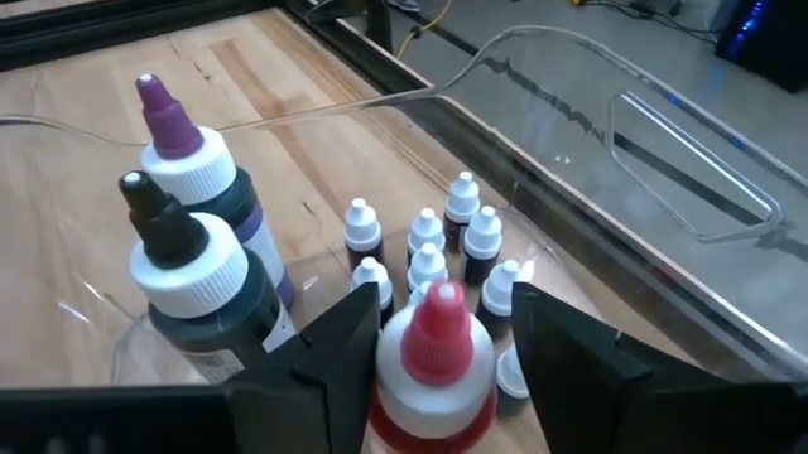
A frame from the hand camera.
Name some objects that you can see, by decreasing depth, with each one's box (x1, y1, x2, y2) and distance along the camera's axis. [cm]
clear plastic bin: [0, 26, 808, 387]; 25.0 cm
purple ink bottle: [443, 172, 481, 252]; 20.1 cm
purple ink bottle: [343, 198, 385, 270]; 19.1 cm
small white-capped dropper bottle: [461, 206, 502, 286]; 18.9 cm
small white-capped dropper bottle: [408, 208, 446, 266]; 18.7 cm
small white-capped dropper bottle: [496, 344, 530, 417]; 18.1 cm
small white-capped dropper bottle: [407, 243, 448, 293]; 17.1 cm
purple ink bottle: [136, 74, 294, 308]; 13.3 cm
purple ink bottle: [119, 172, 295, 383]; 11.0 cm

